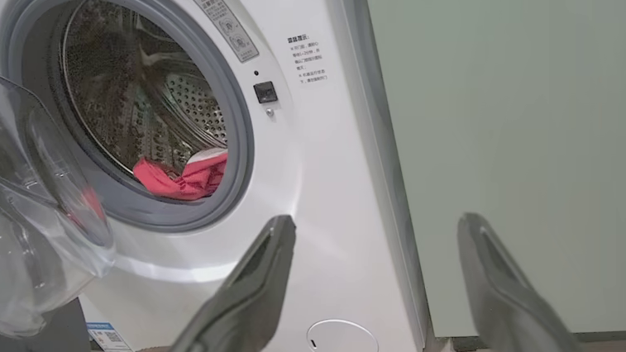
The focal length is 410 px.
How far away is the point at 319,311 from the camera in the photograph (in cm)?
61.5

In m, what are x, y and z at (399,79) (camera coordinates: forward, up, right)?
(0.426, 0.102, 0.093)

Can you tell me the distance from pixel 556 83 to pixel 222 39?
35.9 cm

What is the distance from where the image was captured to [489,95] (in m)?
0.407

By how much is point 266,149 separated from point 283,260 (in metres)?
0.430

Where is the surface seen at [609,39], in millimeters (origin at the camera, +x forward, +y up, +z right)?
(350, 132, 280)

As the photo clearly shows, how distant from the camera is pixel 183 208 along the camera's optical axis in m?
0.652

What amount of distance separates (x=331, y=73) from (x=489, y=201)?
0.784 feet

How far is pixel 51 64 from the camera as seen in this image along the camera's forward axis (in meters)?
0.627

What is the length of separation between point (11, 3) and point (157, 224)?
1.068 feet

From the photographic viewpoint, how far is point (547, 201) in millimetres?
442

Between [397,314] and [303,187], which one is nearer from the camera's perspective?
[303,187]

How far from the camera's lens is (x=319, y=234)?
53.9cm

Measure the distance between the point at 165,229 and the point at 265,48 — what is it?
33.5 cm

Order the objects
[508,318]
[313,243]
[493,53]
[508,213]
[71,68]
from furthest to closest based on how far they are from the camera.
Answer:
[71,68] > [313,243] > [508,213] > [493,53] > [508,318]

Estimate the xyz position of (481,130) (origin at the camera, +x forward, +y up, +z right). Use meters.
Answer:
(0.426, 0.050, 0.185)

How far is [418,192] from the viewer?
484 millimetres

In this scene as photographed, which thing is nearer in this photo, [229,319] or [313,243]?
[229,319]

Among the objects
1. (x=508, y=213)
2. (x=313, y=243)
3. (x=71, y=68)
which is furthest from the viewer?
(x=71, y=68)

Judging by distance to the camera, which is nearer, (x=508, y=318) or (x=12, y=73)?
(x=508, y=318)

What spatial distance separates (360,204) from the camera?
0.499 meters

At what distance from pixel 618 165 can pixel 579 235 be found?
0.098m

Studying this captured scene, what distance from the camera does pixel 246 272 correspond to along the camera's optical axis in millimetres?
93
